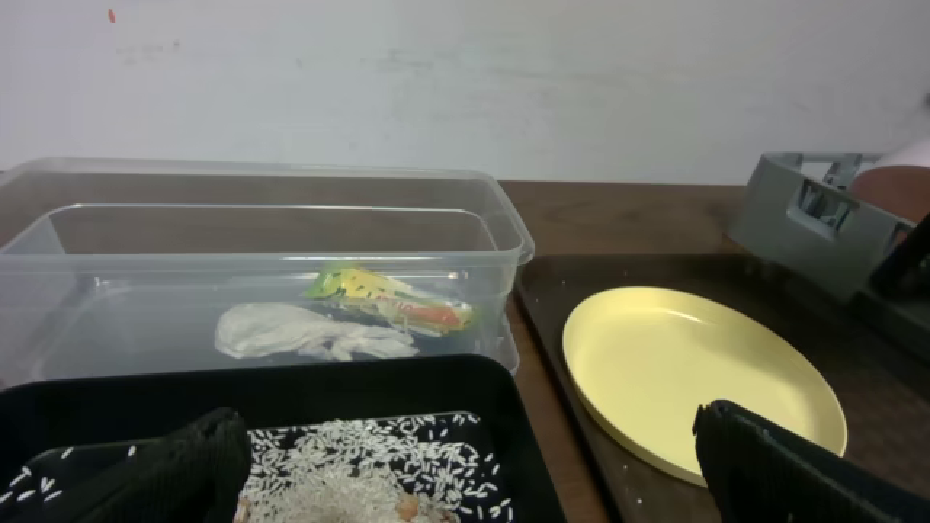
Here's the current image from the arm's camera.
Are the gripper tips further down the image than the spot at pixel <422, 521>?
nope
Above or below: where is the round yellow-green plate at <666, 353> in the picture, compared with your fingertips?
above
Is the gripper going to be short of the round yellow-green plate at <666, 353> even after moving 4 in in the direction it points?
yep
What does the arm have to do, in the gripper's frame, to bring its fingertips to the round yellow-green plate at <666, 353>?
6.0 in to the right / 5.9 in down / 8.8 in forward
